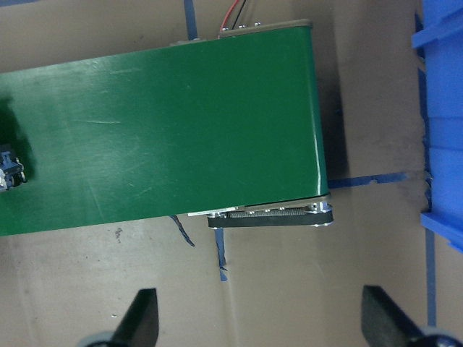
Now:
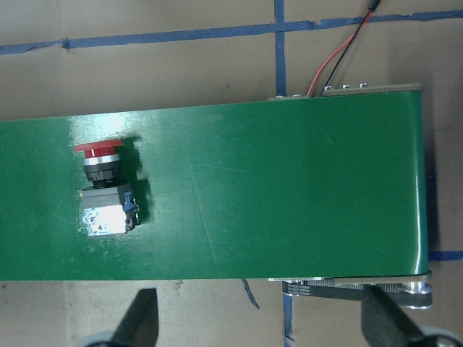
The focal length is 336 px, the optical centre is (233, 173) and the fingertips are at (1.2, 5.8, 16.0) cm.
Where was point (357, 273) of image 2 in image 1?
[266, 200]
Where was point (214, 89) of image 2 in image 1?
[128, 41]
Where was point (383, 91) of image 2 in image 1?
[274, 28]
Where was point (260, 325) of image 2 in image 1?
[197, 261]
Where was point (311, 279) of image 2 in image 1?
[227, 210]
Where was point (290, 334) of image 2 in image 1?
[224, 265]
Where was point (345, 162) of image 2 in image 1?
[244, 99]
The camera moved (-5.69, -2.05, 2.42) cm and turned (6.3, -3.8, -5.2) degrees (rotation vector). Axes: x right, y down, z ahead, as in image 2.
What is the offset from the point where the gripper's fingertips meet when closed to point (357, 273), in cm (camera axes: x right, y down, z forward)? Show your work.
Same point in image 1: (266, 200)
Lens distortion: small
Without the rotation = (266, 200) rotated by (-6.3, 3.8, 5.2) degrees = (285, 242)
Shift in x = 285 - 357 = -72 px
Pixels from centre = 285 - 233 = 52 px
Depth = (focal length * move right - pixels from centre * move ahead) / shift = (336 * (-5.69) - 52 * 2.42) / (-72) = (-1911.84 - 125.84) / (-72) = -2037.68 / (-72) = 28.3 cm
Right of the camera = (x - centre x) * depth / focal length = (357 - 233) * 28.3 / 336 = 10.4 cm
Down from the camera = (y - centre y) * depth / focal length = (273 - 173) * 28.3 / 336 = 8.4 cm
Offset = (right, down, depth) - fingertips = (10.4, 8.4, 28.3) - (1.2, 5.8, 16.0) = (9.2, 2.6, 12.3) cm
Between the fingers? no
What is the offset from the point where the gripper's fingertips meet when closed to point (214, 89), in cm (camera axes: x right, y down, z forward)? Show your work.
Same point in image 1: (128, 41)
Lens distortion: small
Without the rotation = (128, 41) rotated by (-6.3, 3.8, 5.2) degrees = (165, 76)
Shift in x = 165 - 214 = -49 px
Pixels from centre = 165 - 233 = -68 px
Depth = (focal length * move right - pixels from centre * move ahead) / shift = (336 * (-5.69) - (-68) * 2.42) / (-49) = (-1911.84 - (-164.56)) / (-49) = -1747.28 / (-49) = 35.7 cm
Right of the camera = (x - centre x) * depth / focal length = (214 - 233) * 35.7 / 336 = -2.0 cm
Down from the camera = (y - centre y) * depth / focal length = (89 - 173) * 35.7 / 336 = -8.9 cm
Offset = (right, down, depth) - fingertips = (-2.0, -8.9, 35.7) - (1.2, 5.8, 16.0) = (-3.2, -14.7, 19.7) cm
Between the fingers? no
